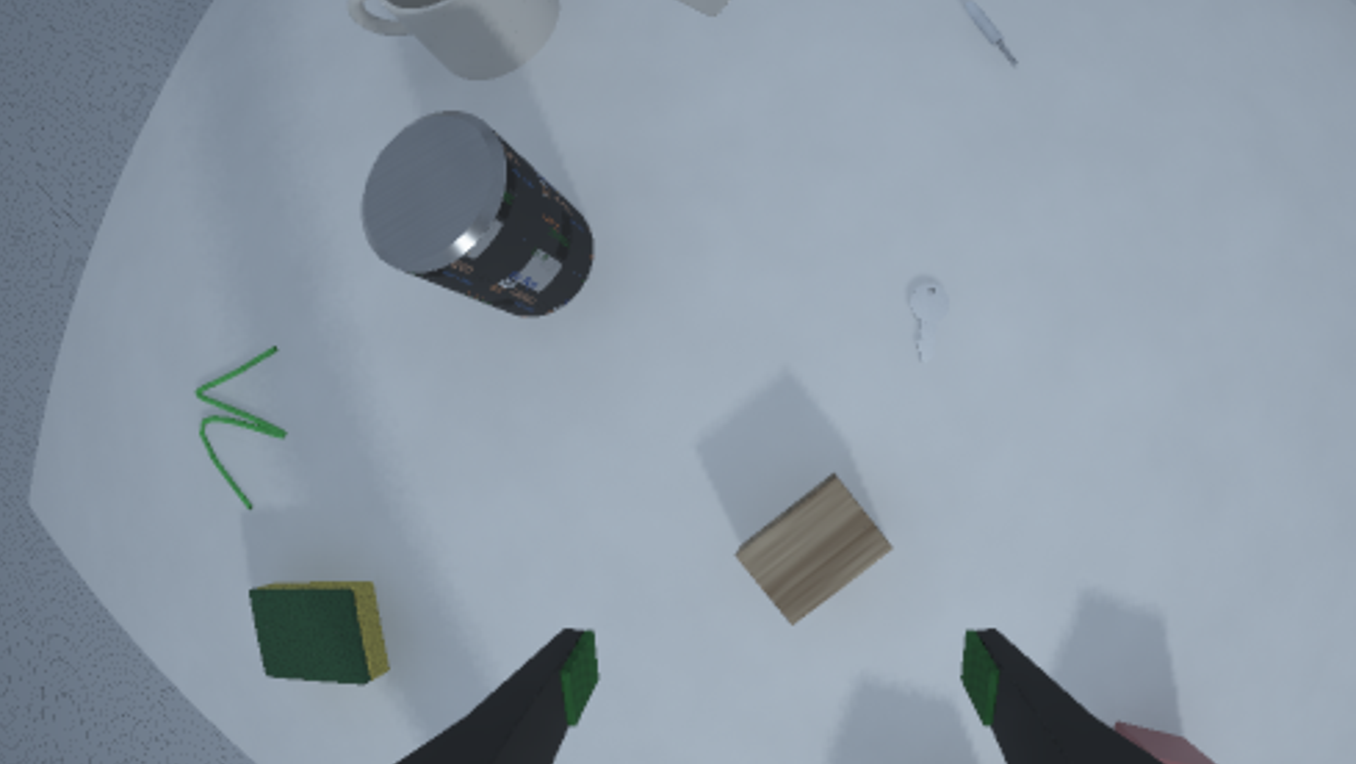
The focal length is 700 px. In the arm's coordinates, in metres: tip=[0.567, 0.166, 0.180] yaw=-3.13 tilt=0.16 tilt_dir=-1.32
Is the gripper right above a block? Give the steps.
Block: at (812, 549)
Where the gripper would land: (793, 543)
Error right in the picture ≈ 0.008 m
Error up in the picture ≈ -0.003 m
Picture right, in the arm's axes = (cos(yaw), sin(yaw)) = (cos(-3.13), sin(-3.13)) = (-1.000, -0.012)
Picture up, in the arm's axes = (-sin(yaw), cos(yaw)) = (0.012, -1.000)
Move = error right × picture right + error up × picture up = 0.008 × (-1.000, -0.012) + (-0.003) × (0.012, -1.000) = (-0.008, 0.003) m
New position = tip + move = (0.567, 0.166) + (-0.008, 0.003) = (0.559, 0.169) m
Distance to move = √((-0.008)² + 0.003²) = 0.009 m
Lined up (within 0.02 m)? 0.009 < 0.02, so yes
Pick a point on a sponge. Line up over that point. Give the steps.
Sponge: at (319, 632)
Where the gripper would land: (793, 543)
Error right in the picture ≈ -0.268 m
Error up in the picture ≈ -0.065 m
Picture right, in the arm's axes = (cos(yaw), sin(yaw)) = (cos(-3.13), sin(-3.13)) = (-1.000, -0.012)
Picture up, in the arm's axes = (-sin(yaw), cos(yaw)) = (0.012, -1.000)
Move = error right × picture right + error up × picture up = -0.268 × (-1.000, -0.012) + (-0.065) × (0.012, -1.000) = (0.267, 0.068) m
New position = tip + move = (0.567, 0.166) + (0.267, 0.068) = (0.834, 0.234) m
Distance to move = √(0.267² + 0.068²) = 0.276 m
Already lined up (within 0.02 m)? 0.276 ≥ 0.02, so no
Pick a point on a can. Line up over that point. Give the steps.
Can: at (474, 217)
Where the gripper would land: (793, 543)
Error right in the picture ≈ -0.114 m
Error up in the picture ≈ 0.127 m
Picture right, in the arm's axes = (cos(yaw), sin(yaw)) = (cos(-3.13), sin(-3.13)) = (-1.000, -0.012)
Picture up, in the arm's axes = (-sin(yaw), cos(yaw)) = (0.012, -1.000)
Move = error right × picture right + error up × picture up = -0.114 × (-1.000, -0.012) + 0.127 × (0.012, -1.000) = (0.116, -0.126) m
New position = tip + move = (0.567, 0.166) + (0.116, -0.126) = (0.683, 0.040) m
Distance to move = √(0.116² + (-0.126)²) = 0.171 m
Already lined up (within 0.02 m)? 0.171 ≥ 0.02, so no
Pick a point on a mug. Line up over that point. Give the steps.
Mug: at (480, 15)
Where the gripper would land: (793, 543)
Error right in the picture ≈ -0.160 m
Error up in the picture ≈ 0.263 m
Picture right, in the arm's axes = (cos(yaw), sin(yaw)) = (cos(-3.13), sin(-3.13)) = (-1.000, -0.012)
Picture up, in the arm's axes = (-sin(yaw), cos(yaw)) = (0.012, -1.000)
Move = error right × picture right + error up × picture up = -0.160 × (-1.000, -0.012) + 0.263 × (0.012, -1.000) = (0.163, -0.261) m
New position = tip + move = (0.567, 0.166) + (0.163, -0.261) = (0.730, -0.095) m
Distance to move = √(0.163² + (-0.261)²) = 0.308 m
Already lined up (within 0.02 m)? 0.308 ≥ 0.02, so no
